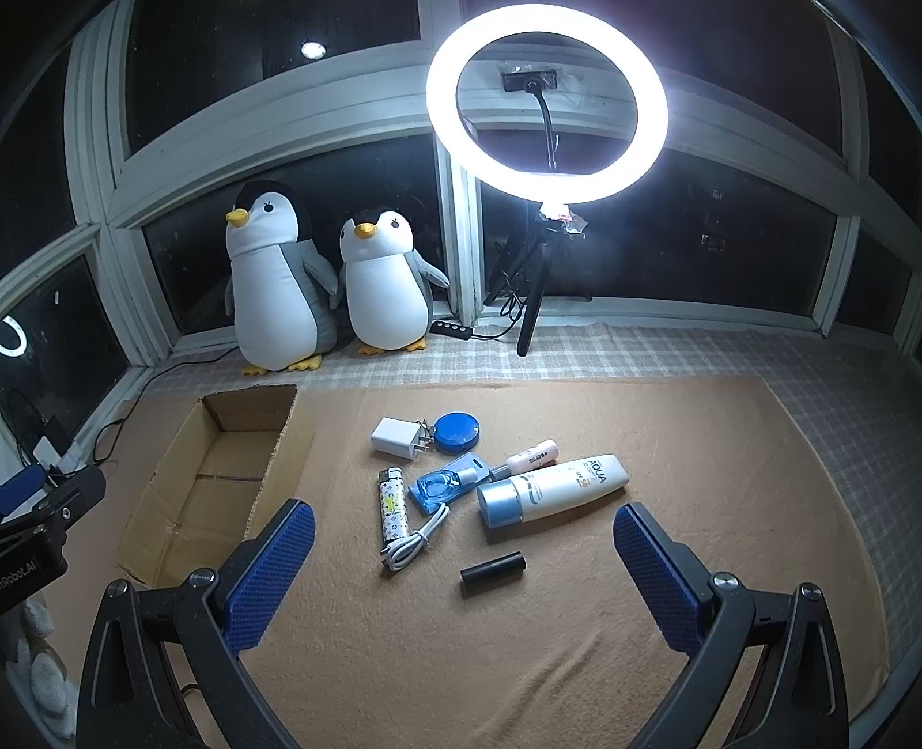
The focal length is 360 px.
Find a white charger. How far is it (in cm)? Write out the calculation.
Pixel: (398, 438)
Edges: (370, 435), (431, 441)
Size in the image = √((431 − 370)² + (441 − 435)²) = 61 px
Real size ≈ 6.6 cm
Distance from the camera = focal length × real size / size in the image = 360 × 6.6 / 61 = 39.0 cm
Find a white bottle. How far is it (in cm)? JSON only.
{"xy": [552, 490], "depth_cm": 29.9}
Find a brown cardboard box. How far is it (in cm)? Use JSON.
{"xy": [231, 464], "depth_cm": 36.7}
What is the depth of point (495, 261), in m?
0.540
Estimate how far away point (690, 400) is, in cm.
40.8
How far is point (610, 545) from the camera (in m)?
0.280
